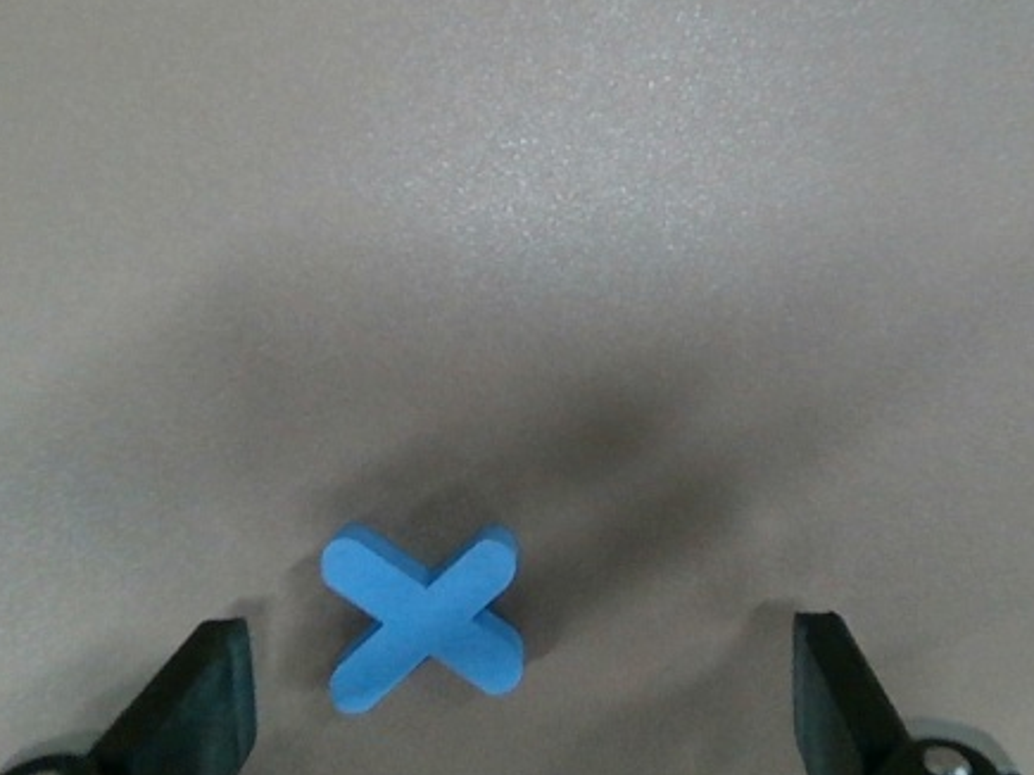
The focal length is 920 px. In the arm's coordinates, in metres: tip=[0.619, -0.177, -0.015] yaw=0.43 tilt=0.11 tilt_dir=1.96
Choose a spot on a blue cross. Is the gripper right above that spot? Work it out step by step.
Blue cross: at (429, 612)
Spot straight below the gripper: (524, 631)
Gap right in the image ≈ -0.015 m
Gap up in the image ≈ 0.009 m
Image right, in the arm's axes = (cos(yaw), sin(yaw)) = (cos(0.43), sin(0.43)) = (0.909, 0.417)
Image up, in the arm's axes = (-sin(yaw), cos(yaw)) = (-0.417, 0.909)
Move = gap right * image right + gap up * image up = -0.015 * (0.909, 0.417) + 0.009 * (-0.417, 0.909) = (-0.017, 0.002) m
New position = tip + move = (0.619, -0.177) + (-0.017, 0.002) = (0.602, -0.175) m
Distance to move = sqrt((-0.017)^2 + 0.002^2) = 0.017 m
Lined up (within 0.02 m)? 0.017 < 0.02, so yes
